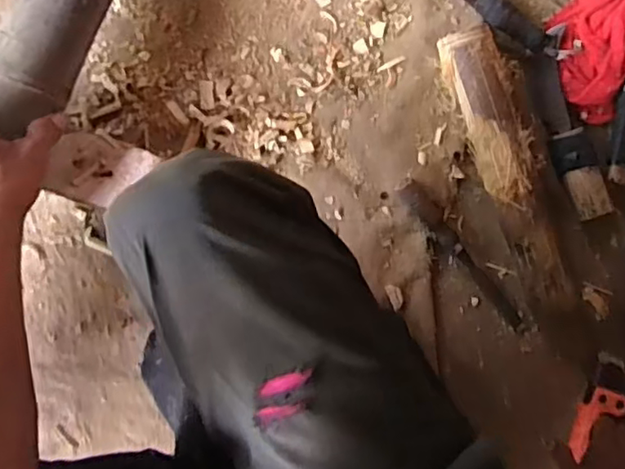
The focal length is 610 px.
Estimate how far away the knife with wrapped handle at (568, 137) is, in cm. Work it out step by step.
Opposite edges: (533, 55), (598, 217)
Real size across the view ≈ 21.8 cm
Size in the image = √((598 − 533)² + (217 − 55)²) = 175 px
Depth = focal length × real size / size in the image = 610 × 21.8 / 175 = 76.0 cm
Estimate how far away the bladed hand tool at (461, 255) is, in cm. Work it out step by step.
Opposite edges: (405, 184), (522, 331)
Real size across the view ≈ 23.3 cm
Size in the image = √((522 − 405)² + (331 − 184)²) = 188 px
Depth = focal length × real size / size in the image = 610 × 23.3 / 188 = 75.6 cm
